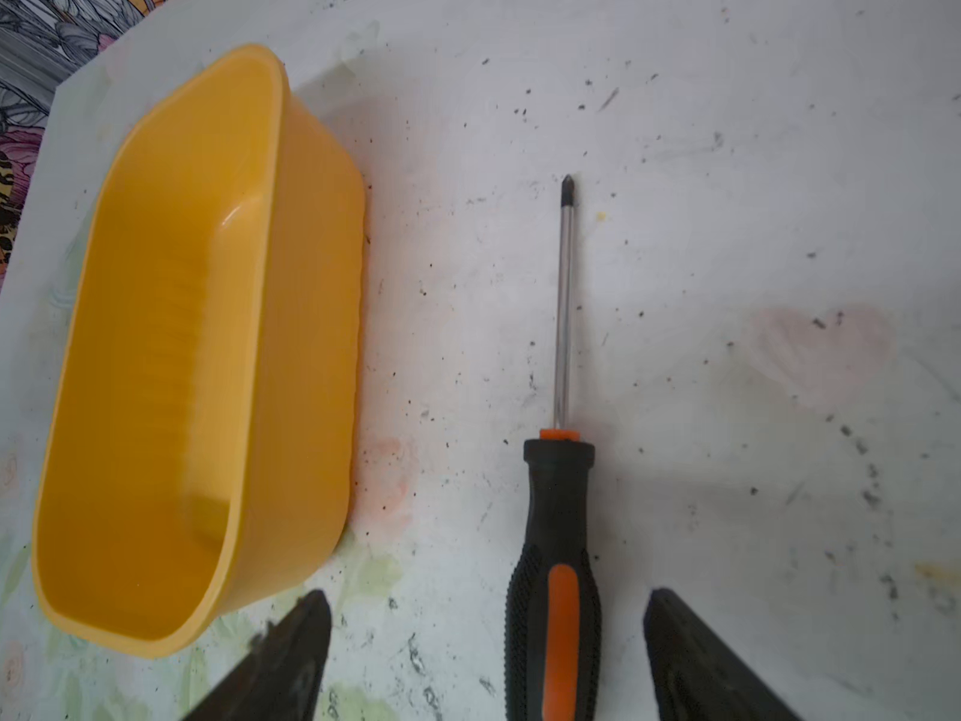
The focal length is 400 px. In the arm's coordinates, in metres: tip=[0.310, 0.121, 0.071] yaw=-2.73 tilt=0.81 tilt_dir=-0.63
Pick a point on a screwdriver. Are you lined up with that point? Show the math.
Screwdriver: at (554, 596)
Going straight down, the gripper lands at: (539, 574)
Gap right in the picture ≈ 0.004 m
Gap up in the picture ≈ -0.005 m
Picture right, in the arm's axes = (cos(yaw), sin(yaw)) = (cos(-2.73), sin(-2.73)) = (-0.916, -0.400)
Picture up, in the arm's axes = (-sin(yaw), cos(yaw)) = (0.400, -0.916)
Move = gap right × picture right + gap up × picture up = 0.004 × (-0.916, -0.400) + (-0.005) × (0.400, -0.916) = (-0.006, 0.003) m
Goal = tip + move = (0.310, 0.121) + (-0.006, 0.003) = (0.304, 0.124) m
Distance to move = √((-0.006)² + 0.003²) = 0.007 m
Lined up (within 0.02 m)? 0.007 < 0.02, so yes
